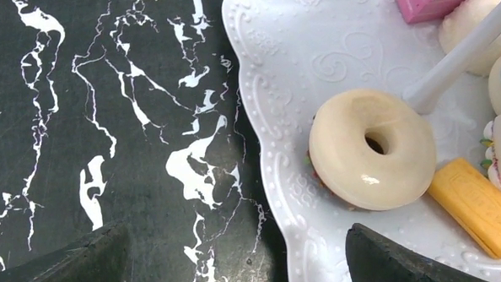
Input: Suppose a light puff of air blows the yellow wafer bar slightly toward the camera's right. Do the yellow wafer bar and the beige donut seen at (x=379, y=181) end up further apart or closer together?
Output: further apart
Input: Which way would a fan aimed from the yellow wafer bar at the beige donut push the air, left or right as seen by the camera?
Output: left
